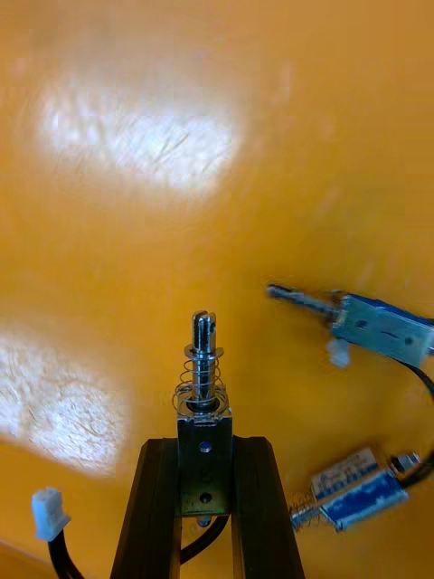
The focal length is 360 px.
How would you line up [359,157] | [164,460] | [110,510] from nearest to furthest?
1. [164,460]
2. [359,157]
3. [110,510]

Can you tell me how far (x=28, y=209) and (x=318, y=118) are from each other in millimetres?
103

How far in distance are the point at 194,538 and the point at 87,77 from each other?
181 millimetres

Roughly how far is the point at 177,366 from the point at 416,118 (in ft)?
0.376

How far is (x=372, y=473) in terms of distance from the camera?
0.392 ft

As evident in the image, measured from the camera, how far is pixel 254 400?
132 mm

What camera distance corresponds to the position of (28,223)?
0.413ft

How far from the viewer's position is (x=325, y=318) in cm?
12.3

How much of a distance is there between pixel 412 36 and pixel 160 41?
3.03 inches

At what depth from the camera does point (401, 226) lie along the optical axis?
116 millimetres

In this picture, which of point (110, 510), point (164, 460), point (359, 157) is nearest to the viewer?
point (164, 460)

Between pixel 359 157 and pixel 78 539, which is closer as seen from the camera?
pixel 359 157

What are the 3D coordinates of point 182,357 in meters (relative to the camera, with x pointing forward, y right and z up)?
(0.131, -0.010, -0.028)

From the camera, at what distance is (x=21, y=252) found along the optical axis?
128mm

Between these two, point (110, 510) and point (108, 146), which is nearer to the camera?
point (108, 146)

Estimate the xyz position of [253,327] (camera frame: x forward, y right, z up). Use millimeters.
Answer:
(127, 16, -16)

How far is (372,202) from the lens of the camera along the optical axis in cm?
11.6

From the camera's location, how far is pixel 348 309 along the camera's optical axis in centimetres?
10.8

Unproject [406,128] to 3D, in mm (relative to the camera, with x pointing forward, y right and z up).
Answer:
(111, 62, 48)

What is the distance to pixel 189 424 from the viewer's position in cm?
9.2

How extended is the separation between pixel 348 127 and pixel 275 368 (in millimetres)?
85

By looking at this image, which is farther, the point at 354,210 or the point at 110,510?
the point at 110,510

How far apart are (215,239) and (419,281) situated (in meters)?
0.070
